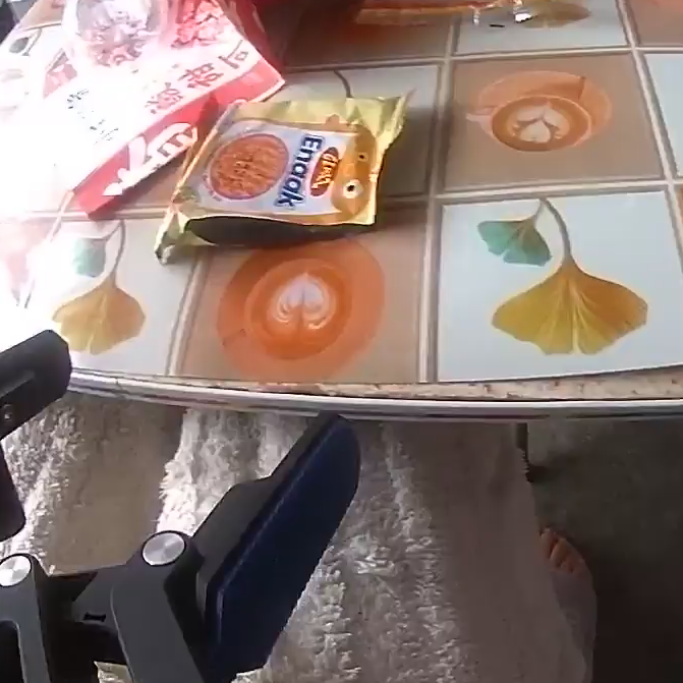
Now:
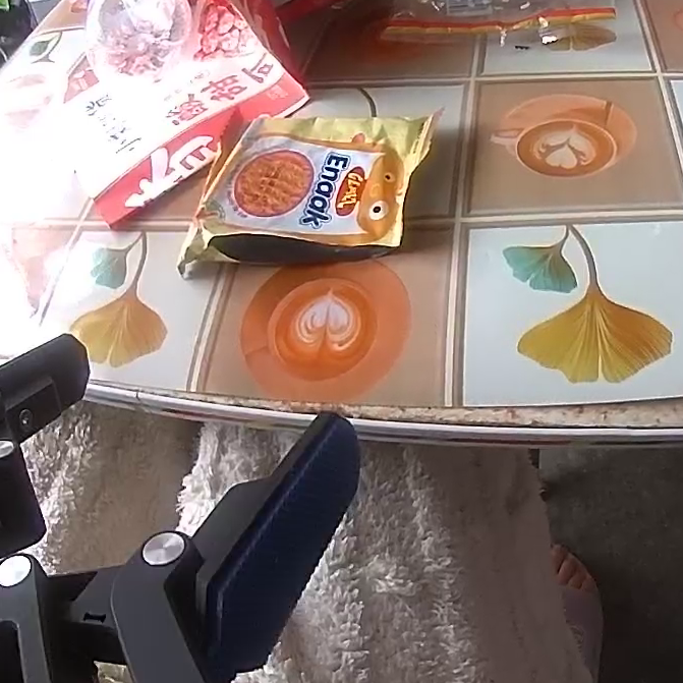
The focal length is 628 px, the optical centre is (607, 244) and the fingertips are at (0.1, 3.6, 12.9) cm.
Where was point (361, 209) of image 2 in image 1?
[336, 189]
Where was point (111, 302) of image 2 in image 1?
[91, 291]
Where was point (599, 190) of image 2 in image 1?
[573, 164]
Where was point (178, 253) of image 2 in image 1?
[156, 239]
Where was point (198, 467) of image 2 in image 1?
[180, 453]
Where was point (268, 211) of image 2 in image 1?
[243, 193]
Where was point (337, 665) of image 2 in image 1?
[319, 648]
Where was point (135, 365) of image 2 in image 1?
[115, 352]
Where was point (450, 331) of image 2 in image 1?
[425, 307]
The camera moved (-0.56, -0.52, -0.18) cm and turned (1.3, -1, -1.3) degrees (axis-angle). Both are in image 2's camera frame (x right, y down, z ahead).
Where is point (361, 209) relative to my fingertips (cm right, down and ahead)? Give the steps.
Same point in image 1: (336, 189)
Lens distortion: too large to triangulate
Depth ≈ 24.5 cm
Right of the camera ≈ -10.1 cm
Down from the camera ≈ -1.4 cm
Offset = (right, down, depth) − fingertips = (-10.1, -1.4, 24.5) − (0.1, 3.6, 12.9) = (-10.2, -5.0, 11.6) cm
Between the fingers? no
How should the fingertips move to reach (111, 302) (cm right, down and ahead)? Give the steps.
Same point in image 1: (91, 291)
Lens distortion: too large to triangulate
Depth ≈ 20.4 cm
Right of the camera ≈ -21.1 cm
Down from the camera ≈ 2.5 cm
Offset = (right, down, depth) − fingertips = (-21.1, 2.5, 20.4) − (0.1, 3.6, 12.9) = (-21.2, -1.1, 7.5) cm
Between the fingers? no
